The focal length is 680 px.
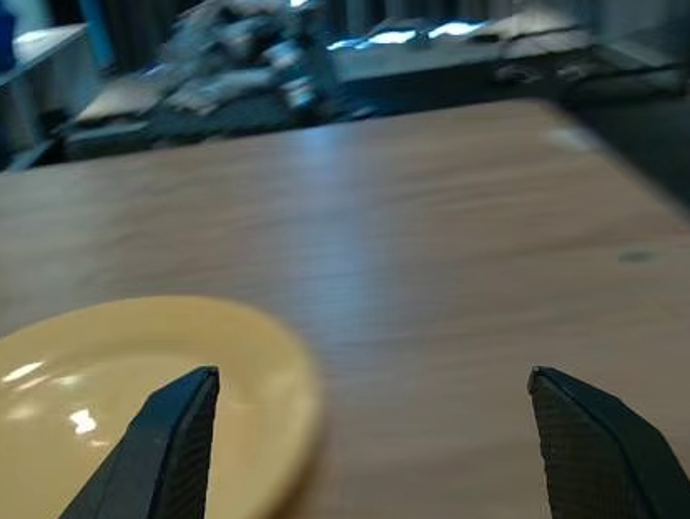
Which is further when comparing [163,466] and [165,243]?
[165,243]

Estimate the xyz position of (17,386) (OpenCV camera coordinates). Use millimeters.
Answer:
(-160, 62, 319)

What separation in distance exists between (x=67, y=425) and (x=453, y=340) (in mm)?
184

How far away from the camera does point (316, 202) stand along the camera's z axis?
509 millimetres

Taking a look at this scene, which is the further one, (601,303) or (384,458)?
(601,303)

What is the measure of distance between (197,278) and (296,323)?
9.4 cm

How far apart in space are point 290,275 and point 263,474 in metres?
0.183

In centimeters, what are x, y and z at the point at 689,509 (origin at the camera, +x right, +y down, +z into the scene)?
(3.7, 2.7, 7.5)

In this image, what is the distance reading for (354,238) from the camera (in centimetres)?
44.6

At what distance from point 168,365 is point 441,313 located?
140mm

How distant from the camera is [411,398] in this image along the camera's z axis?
29.1 cm

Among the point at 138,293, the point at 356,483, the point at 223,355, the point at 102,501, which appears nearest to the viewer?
the point at 102,501

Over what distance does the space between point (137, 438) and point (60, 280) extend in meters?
0.398

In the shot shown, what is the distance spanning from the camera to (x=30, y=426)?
0.296 metres

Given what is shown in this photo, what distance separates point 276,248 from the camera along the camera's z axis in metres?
0.447

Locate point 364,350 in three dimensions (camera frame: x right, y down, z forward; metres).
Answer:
(0.010, 0.044, 0.329)

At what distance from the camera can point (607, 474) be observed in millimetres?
83

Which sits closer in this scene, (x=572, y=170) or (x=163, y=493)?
(x=163, y=493)

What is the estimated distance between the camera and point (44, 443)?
0.937 ft

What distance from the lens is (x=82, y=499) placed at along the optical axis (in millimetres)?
74

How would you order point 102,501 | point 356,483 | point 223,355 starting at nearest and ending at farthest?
point 102,501 → point 356,483 → point 223,355

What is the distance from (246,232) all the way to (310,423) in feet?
0.769

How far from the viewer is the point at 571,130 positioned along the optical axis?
0.585 metres
